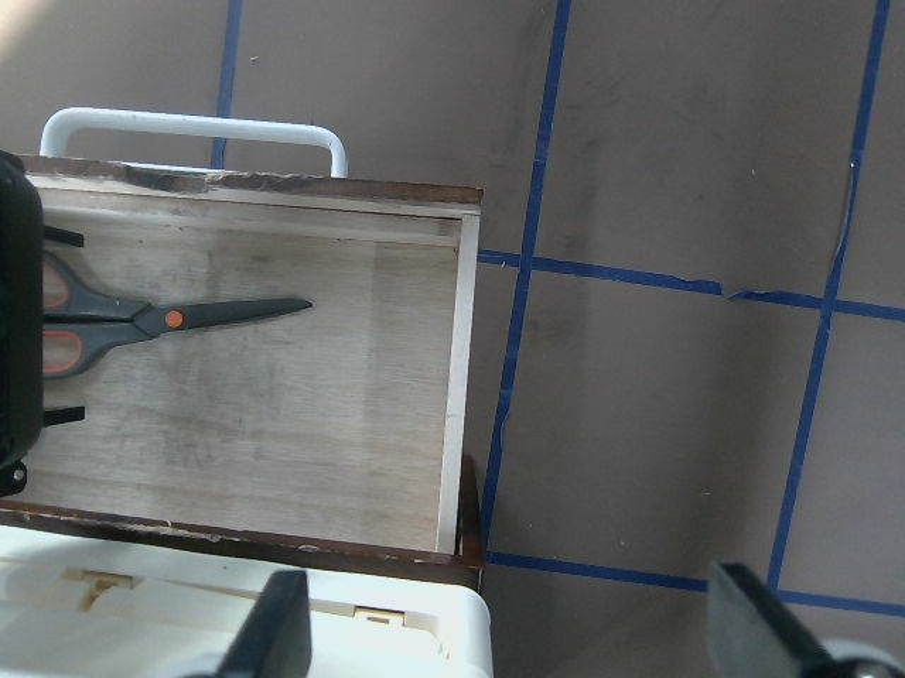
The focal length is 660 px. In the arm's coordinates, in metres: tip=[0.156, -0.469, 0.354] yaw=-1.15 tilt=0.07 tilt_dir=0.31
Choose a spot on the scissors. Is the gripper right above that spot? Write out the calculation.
Scissors: pixel (86, 321)
Where the gripper would land: (472, 398)
Error right in the image ≈ -0.224 m
Error up in the image ≈ 0.067 m
Image right, in the arm's axes = (cos(yaw), sin(yaw)) = (cos(-1.15), sin(-1.15)) = (0.408, -0.913)
Image up, in the arm's axes = (-sin(yaw), cos(yaw)) = (0.913, 0.408)
Move = error right * image right + error up * image up = -0.224 * (0.408, -0.913) + 0.067 * (0.913, 0.408) = (-0.030, 0.232) m
Goal = tip + move = (0.156, -0.469) + (-0.030, 0.232) = (0.126, -0.237) m
Length of the move = sqrt((-0.030)^2 + 0.232^2) = 0.234 m
Lined up (within 0.02 m)? 0.234 >= 0.02, so no
